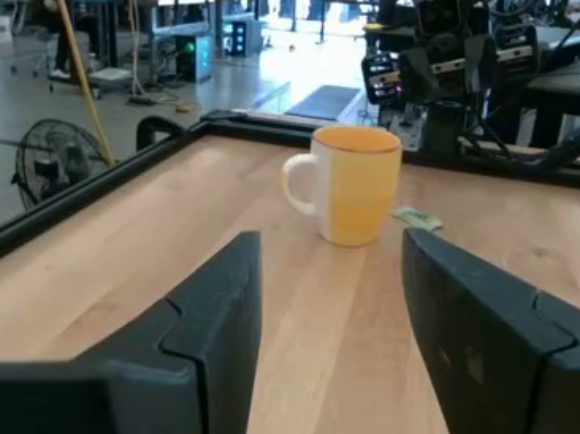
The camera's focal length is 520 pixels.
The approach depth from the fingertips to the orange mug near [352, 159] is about 33.6 cm.
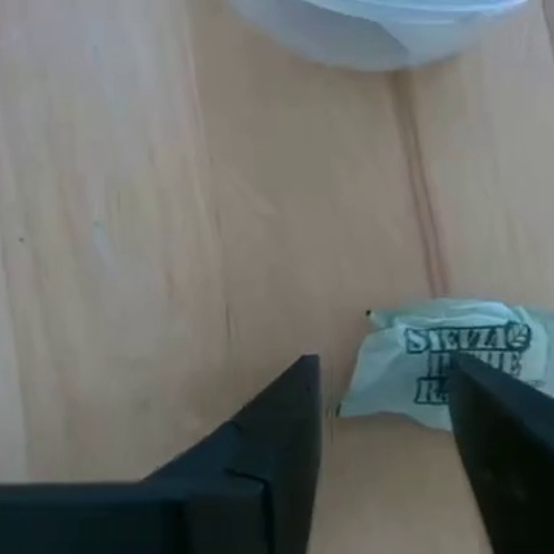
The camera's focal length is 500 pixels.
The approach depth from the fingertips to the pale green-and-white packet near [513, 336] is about 0.5 cm.
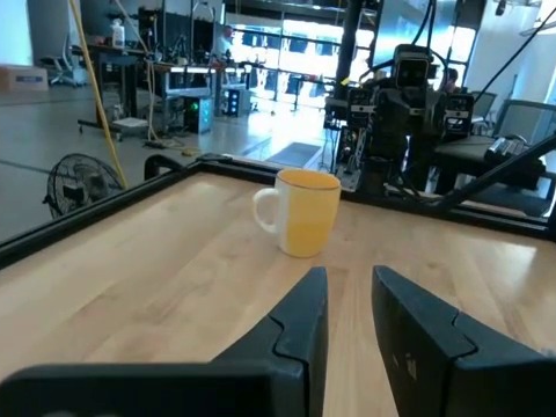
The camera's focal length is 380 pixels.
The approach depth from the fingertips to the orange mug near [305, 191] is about 34.4 cm.
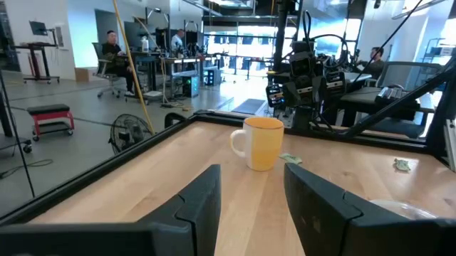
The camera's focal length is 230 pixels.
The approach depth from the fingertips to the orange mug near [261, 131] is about 33.5 cm.
